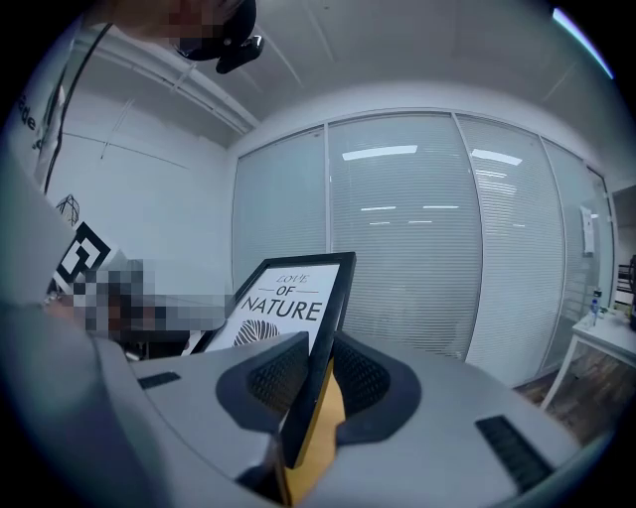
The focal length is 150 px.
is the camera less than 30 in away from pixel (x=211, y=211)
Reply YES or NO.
NO
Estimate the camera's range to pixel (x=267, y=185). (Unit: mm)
1306 mm
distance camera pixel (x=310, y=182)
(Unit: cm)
115.4 cm
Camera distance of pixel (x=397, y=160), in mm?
906 mm
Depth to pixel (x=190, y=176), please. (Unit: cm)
116.9 cm
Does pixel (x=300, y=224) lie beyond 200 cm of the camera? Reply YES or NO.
NO
